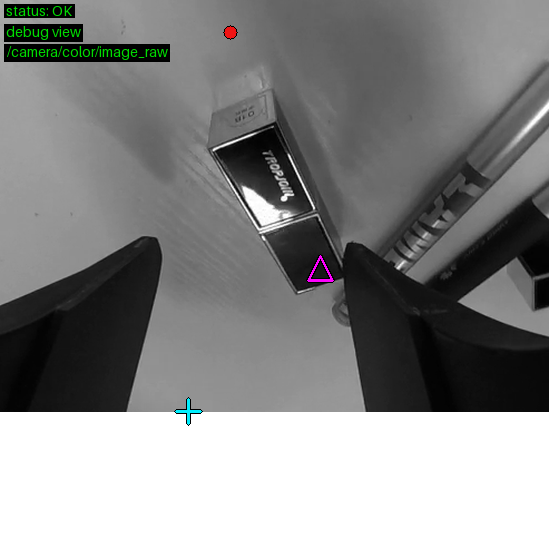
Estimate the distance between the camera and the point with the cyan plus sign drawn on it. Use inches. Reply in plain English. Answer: Roughly 10.6 inches from the viewpoint.
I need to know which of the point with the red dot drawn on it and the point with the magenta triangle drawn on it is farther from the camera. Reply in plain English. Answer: The point with the magenta triangle drawn on it is deeper.
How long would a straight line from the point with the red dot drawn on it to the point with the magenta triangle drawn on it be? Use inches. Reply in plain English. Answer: That's roughly 3.4 inches.
